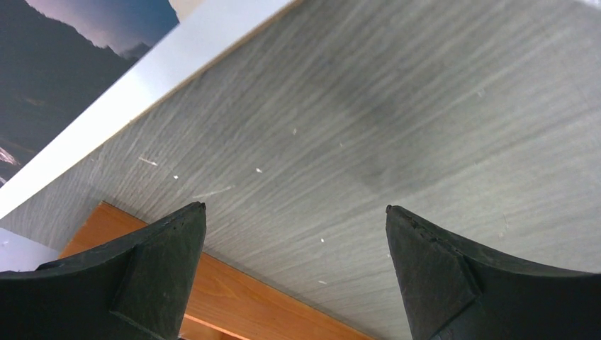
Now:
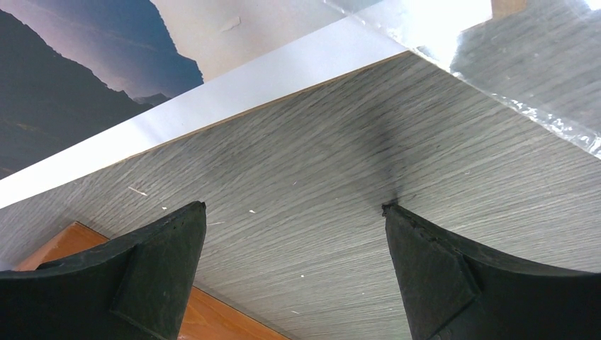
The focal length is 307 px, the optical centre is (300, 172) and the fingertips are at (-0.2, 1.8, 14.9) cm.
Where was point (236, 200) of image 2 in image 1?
[241, 159]
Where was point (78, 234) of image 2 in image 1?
[106, 213]
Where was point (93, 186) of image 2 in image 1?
[109, 161]
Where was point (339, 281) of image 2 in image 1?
[361, 243]
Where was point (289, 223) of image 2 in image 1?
[298, 180]
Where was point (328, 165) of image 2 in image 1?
[325, 105]
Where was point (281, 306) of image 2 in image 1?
[307, 276]
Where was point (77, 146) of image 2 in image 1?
[82, 117]
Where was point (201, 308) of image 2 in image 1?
[229, 282]
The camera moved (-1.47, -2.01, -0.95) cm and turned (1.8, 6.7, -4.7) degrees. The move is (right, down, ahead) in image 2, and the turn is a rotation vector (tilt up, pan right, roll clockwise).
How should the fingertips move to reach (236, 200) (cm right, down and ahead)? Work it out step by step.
In image 1: (241, 159)
Lens distortion: small
Without the rotation = (241, 159) rotated by (-1.8, -6.7, 4.7) degrees = (204, 162)
Shift in y = 162 - 200 = -38 px
Pixels from centre = 162 - 172 = -10 px
Depth = (focal length × move down - pixels from centre × move ahead) / shift = (307 × (-2.01) - (-10) × (-0.95)) / (-38) = (-617.07 - 9.5) / (-38) = -626.57 / (-38) = 16.5 cm
Right of the camera = (x - centre x) × depth / focal length = (236 - 300) × 16.5 / 307 = -3.4 cm
Down from the camera = (y - centre y) × depth / focal length = (200 - 172) × 16.5 / 307 = 1.5 cm
From the fingertips = (right, down, depth) - fingertips = (-3.4, 1.5, 16.5) - (-0.2, 1.8, 14.9) = (-3.2, -0.3, 1.6) cm
Between the fingers? maybe
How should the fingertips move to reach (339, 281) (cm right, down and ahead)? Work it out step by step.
In image 1: (361, 243)
Lens distortion: small
Without the rotation = (361, 243) rotated by (-1.8, -6.7, 4.7) degrees = (318, 255)
Shift in y = 255 - 281 = -26 px
Pixels from centre = 255 - 172 = 83 px
Depth = (focal length × move down - pixels from centre × move ahead) / shift = (307 × (-2.01) - 83 × (-0.95)) / (-26) = (-617.07 - (-78.85)) / (-26) = -538.22 / (-26) = 20.7 cm
Right of the camera = (x - centre x) × depth / focal length = (339 - 300) × 20.7 / 307 = 2.6 cm
Down from the camera = (y - centre y) × depth / focal length = (281 - 172) × 20.7 / 307 = 7.3 cm
From the fingertips = (right, down, depth) - fingertips = (2.6, 7.3, 20.7) - (-0.2, 1.8, 14.9) = (2.8, 5.5, 5.8) cm
Between the fingers? no
